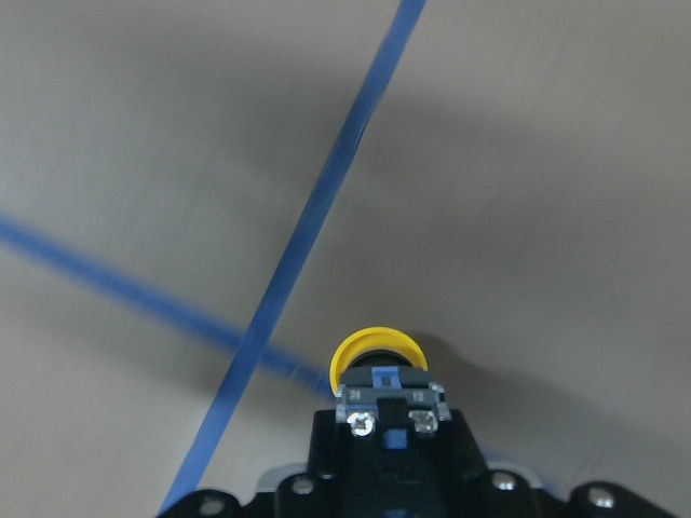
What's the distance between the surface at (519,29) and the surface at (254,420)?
Approx. 8.2in.
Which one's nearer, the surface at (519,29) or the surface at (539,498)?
The surface at (539,498).
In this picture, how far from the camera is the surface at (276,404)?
Approx. 8.5in.
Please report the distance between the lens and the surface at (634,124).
Approx. 8.8in.
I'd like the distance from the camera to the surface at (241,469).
Approx. 8.4in.
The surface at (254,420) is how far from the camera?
Approx. 8.5in.
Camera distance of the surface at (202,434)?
Approx. 8.4in.
